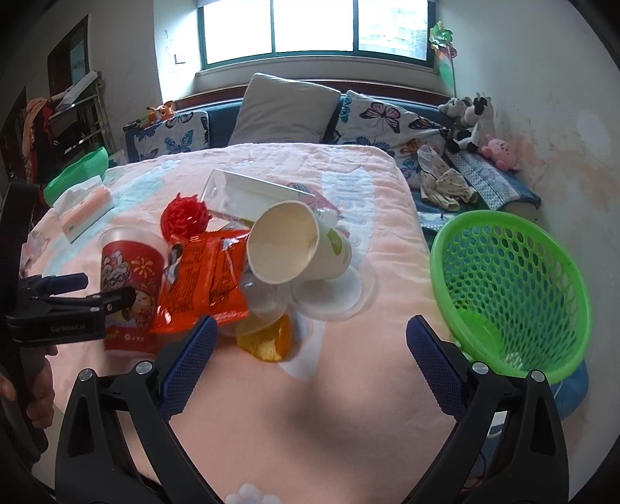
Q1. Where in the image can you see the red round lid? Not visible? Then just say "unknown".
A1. unknown

